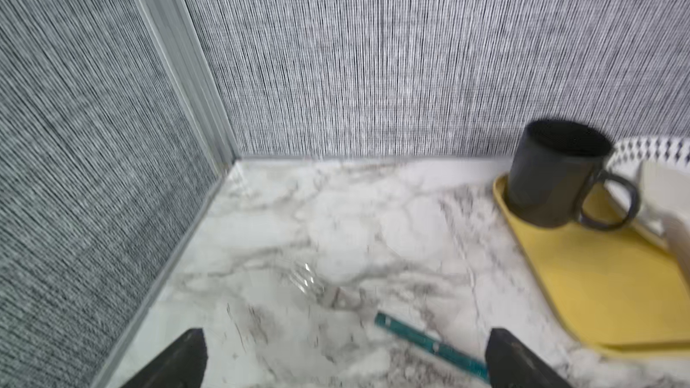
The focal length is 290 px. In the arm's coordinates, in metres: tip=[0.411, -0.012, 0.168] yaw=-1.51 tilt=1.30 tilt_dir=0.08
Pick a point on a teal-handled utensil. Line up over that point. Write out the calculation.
Teal-handled utensil: at (424, 341)
Going straight down, the gripper lands: below the picture
Offset right in the picture ~ 0.059 m
Offset up in the picture ~ 0.061 m
Picture right, in the arm's axes = (cos(yaw), sin(yaw)) = (cos(-1.51), sin(-1.51)) = (0.061, -0.998)
Picture up, in the arm's axes = (-sin(yaw), cos(yaw)) = (0.998, 0.061)
Move = offset right * picture right + offset up * picture up = 0.059 * (0.061, -0.998) + 0.061 * (0.998, 0.061) = (0.064, -0.055) m
Goal = tip + move = (0.411, -0.012) + (0.064, -0.055) = (0.475, -0.067) m
Distance to move = sqrt(0.064**2 + (-0.055)**2) = 0.084 m
Lined up before the move (within 0.02 m)? 0.084 >= 0.02, so no
